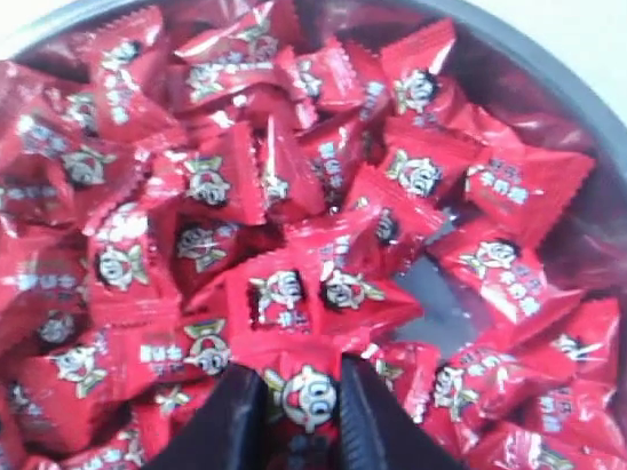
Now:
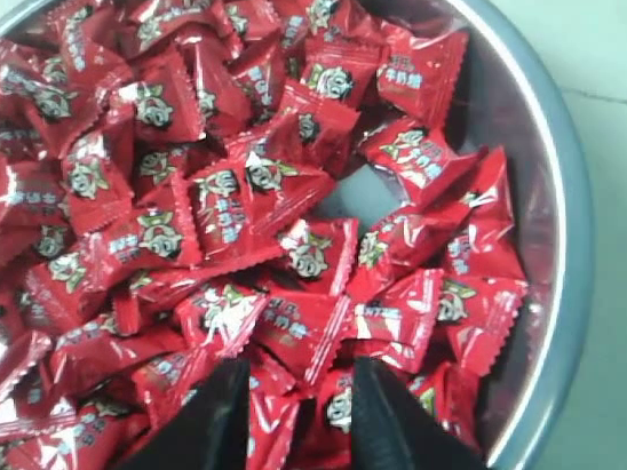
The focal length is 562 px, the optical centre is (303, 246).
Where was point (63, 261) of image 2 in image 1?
[75, 357]
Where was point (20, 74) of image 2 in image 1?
[46, 128]
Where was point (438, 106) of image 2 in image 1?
[539, 227]
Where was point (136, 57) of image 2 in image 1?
[187, 112]
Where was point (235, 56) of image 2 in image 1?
[305, 126]
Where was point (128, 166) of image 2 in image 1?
[169, 250]
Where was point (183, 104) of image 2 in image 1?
[243, 181]
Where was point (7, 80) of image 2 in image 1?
[29, 135]
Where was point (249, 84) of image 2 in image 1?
[319, 161]
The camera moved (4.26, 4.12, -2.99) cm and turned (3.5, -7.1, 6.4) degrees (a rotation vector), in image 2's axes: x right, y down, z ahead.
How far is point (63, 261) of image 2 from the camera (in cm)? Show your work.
Match in image 1: (75, 357)
Lens distortion: small
Without the rotation = (75, 357) rotated by (-3.5, 7.1, -6.4) degrees = (165, 408)
Parallax in y = 408 - 261 = 147 px
Pixels from centre = 408 - 246 = 162 px
Depth = (focal length × move down - pixels from centre × move ahead) / parallax = (562 × 4.12 - 162 × (-2.99)) / 147 = (2315.44 - (-484.38)) / 147 = 2799.82 / 147 = 19.0 cm
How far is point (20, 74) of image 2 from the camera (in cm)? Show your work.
Match in image 1: (46, 128)
Lens distortion: small
Without the rotation = (46, 128) rotated by (-3.5, 7.1, -6.4) degrees = (119, 192)
Parallax in y = 192 - 74 = 118 px
Pixels from centre = 192 - 246 = -54 px
Depth = (focal length × move down - pixels from centre × move ahead) / parallax = (562 × 4.12 - (-54) × (-2.99)) / 118 = (2315.44 - 161.46) / 118 = 2153.98 / 118 = 18.3 cm
